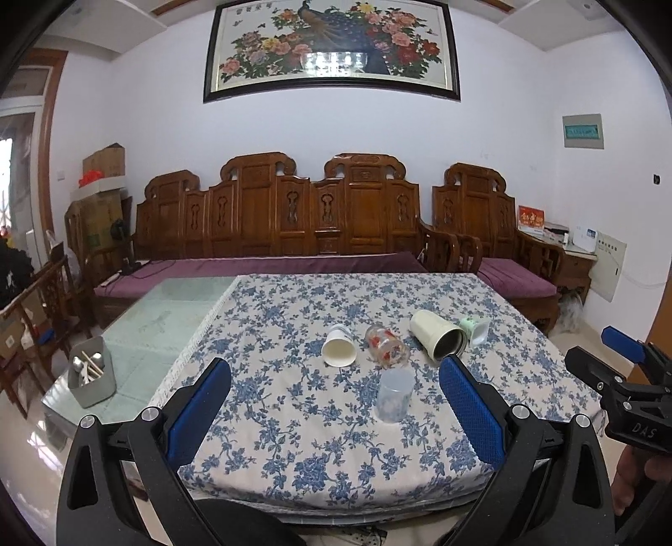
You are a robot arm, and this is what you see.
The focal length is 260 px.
Question: Tell me how far it is between point column 310, row 165 and point column 374, row 156. In metres, please. No need to be exact. Answer in JSON.
Answer: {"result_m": 0.4}

Question: Which object, point column 479, row 249 or point column 310, row 165, has more distance to the camera? Answer in JSON.
Answer: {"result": "point column 310, row 165"}

Question: Checking: how far is point column 374, row 156 from my camera right now? In metres, please. No need to be exact. Answer in JSON.
Answer: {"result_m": 1.5}

